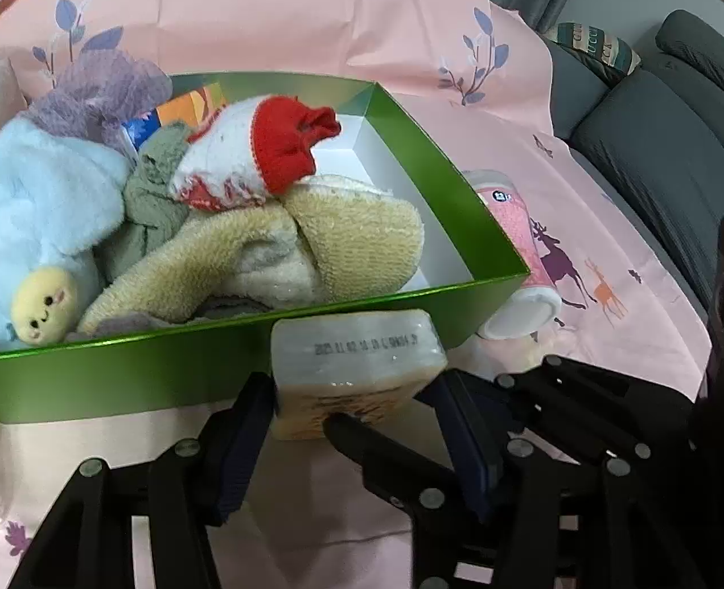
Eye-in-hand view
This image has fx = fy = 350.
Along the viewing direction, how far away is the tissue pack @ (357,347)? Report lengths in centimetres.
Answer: 10.1 centimetres
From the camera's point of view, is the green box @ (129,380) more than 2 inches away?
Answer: yes
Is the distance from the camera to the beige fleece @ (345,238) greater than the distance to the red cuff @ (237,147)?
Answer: yes
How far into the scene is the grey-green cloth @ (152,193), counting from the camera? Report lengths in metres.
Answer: 0.126 metres
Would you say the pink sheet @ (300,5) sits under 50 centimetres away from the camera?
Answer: yes
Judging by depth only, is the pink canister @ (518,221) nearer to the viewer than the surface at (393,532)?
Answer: no
